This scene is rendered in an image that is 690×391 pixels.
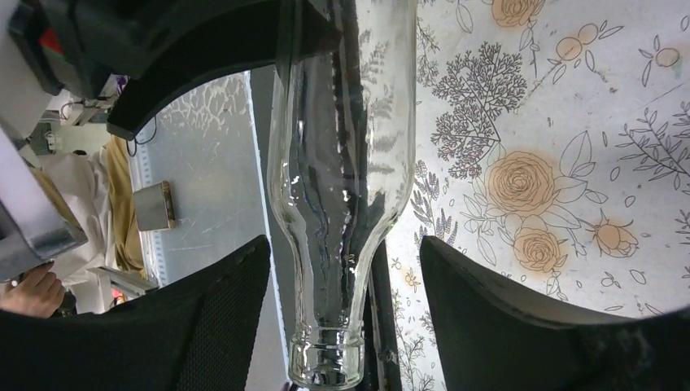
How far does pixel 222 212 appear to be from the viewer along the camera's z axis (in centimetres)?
46.3

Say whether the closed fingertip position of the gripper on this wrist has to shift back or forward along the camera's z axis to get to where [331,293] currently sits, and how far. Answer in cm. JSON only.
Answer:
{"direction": "back", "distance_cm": 2.6}

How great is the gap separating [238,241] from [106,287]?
1.992ft

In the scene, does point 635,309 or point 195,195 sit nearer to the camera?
point 635,309

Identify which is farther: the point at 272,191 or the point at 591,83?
the point at 591,83

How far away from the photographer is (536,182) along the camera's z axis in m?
0.21

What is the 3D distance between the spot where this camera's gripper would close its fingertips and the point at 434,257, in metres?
0.04

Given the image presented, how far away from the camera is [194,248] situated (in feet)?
1.75

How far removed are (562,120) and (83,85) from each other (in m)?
0.22

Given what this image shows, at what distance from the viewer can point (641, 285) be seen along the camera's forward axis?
0.592 feet

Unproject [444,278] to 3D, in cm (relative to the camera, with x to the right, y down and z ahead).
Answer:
(3.1, 2.6, 11.5)

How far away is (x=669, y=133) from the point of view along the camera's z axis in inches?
6.54

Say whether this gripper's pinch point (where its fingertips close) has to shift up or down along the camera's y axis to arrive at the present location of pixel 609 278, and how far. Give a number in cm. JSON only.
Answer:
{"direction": "down", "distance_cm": 2.5}

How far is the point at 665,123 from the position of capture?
167 millimetres

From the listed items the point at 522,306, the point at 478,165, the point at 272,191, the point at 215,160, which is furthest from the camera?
the point at 215,160

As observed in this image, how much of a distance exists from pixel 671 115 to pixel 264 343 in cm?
43.2

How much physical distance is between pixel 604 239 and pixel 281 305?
1.030 feet

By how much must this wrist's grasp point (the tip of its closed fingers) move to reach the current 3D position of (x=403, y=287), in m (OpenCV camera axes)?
(0.045, 0.053, 0.134)

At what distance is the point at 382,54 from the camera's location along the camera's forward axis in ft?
0.38

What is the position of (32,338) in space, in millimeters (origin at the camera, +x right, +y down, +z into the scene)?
(-38, 16, 41)

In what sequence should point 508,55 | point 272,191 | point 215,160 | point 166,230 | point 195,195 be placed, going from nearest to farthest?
point 272,191 < point 508,55 < point 215,160 < point 195,195 < point 166,230

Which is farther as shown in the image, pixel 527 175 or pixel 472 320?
pixel 527 175

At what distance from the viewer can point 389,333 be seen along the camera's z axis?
30.5 centimetres

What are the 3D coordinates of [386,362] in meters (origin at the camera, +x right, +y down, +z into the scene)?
(0.035, 0.146, 0.314)

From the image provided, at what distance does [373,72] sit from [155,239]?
0.65 m

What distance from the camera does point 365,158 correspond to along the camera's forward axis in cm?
11.8

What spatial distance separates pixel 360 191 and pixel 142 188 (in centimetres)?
62.8
